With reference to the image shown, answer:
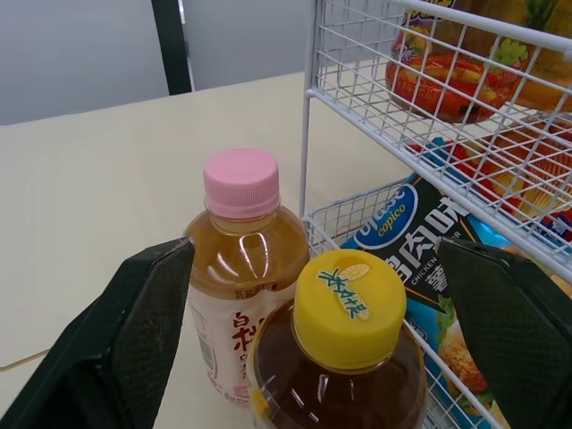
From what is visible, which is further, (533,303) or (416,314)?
(416,314)

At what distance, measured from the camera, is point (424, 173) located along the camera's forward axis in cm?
14.7

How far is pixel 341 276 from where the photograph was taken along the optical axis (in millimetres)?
96

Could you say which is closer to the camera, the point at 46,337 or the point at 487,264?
the point at 487,264

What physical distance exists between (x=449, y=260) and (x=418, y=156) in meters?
0.072

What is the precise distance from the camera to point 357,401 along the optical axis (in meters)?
0.101

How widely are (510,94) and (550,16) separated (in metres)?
0.033

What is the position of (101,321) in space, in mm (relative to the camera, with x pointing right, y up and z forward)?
(-32, -18, 60)

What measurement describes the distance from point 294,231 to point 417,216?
9.6 centimetres

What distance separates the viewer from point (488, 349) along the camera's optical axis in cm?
7.9

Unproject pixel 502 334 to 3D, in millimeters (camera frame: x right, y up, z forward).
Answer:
(45, -25, 73)

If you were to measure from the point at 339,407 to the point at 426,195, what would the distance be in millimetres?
153

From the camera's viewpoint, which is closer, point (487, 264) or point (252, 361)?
point (487, 264)

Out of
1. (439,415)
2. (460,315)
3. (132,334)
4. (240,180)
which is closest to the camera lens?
(132,334)

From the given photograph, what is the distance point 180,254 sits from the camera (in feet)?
0.285

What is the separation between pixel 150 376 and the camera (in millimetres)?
68

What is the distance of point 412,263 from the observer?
20.8 centimetres

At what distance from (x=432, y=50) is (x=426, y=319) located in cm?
13.8

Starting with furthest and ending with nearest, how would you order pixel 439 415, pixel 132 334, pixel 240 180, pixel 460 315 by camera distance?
pixel 439 415
pixel 240 180
pixel 460 315
pixel 132 334

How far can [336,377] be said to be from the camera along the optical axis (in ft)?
0.331

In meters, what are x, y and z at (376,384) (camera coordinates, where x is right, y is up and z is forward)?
(0.026, -0.050, 0.103)

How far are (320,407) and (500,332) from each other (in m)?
0.055

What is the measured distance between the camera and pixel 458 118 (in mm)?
171
